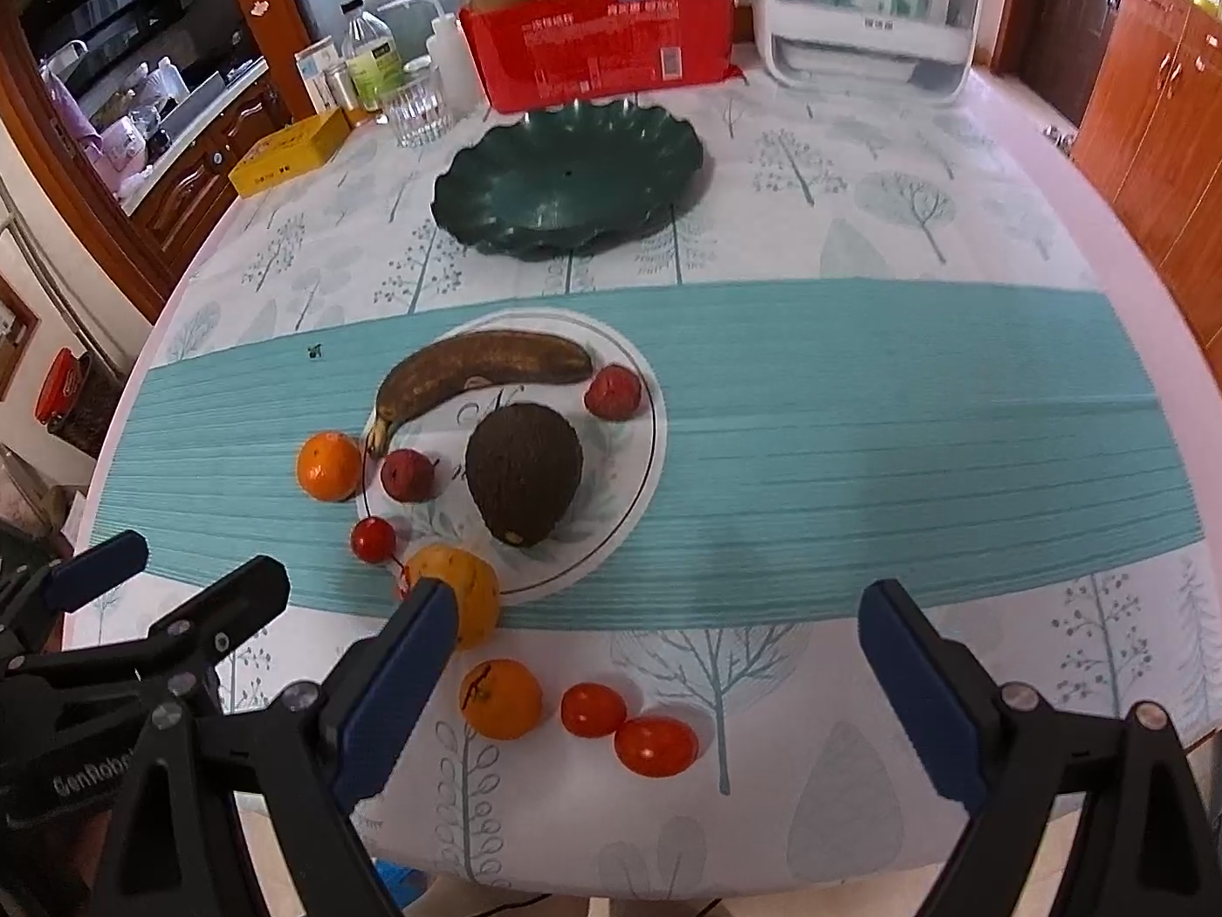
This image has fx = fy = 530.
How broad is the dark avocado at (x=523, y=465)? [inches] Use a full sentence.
The width across the dark avocado at (x=523, y=465) works out to 2.3 inches.
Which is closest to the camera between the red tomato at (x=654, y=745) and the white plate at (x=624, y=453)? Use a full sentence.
When the red tomato at (x=654, y=745) and the white plate at (x=624, y=453) are compared by distance to the camera, the closer is the red tomato.
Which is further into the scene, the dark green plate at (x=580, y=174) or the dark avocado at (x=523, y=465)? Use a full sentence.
Measured from the camera, the farther of the dark green plate at (x=580, y=174) and the dark avocado at (x=523, y=465) is the dark green plate.
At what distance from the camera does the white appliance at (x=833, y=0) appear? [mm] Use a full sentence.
The distance between the lens and the white appliance at (x=833, y=0) is 402 millimeters.
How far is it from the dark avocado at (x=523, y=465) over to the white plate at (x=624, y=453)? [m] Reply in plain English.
Straight-line distance, the dark avocado at (x=523, y=465) to the white plate at (x=624, y=453): 0.072 meters.
